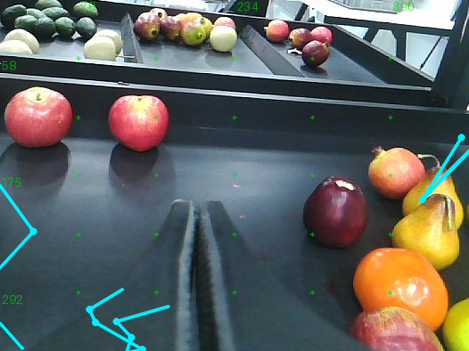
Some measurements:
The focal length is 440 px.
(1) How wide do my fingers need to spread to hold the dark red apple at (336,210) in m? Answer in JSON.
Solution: {"value_m": 0.075}
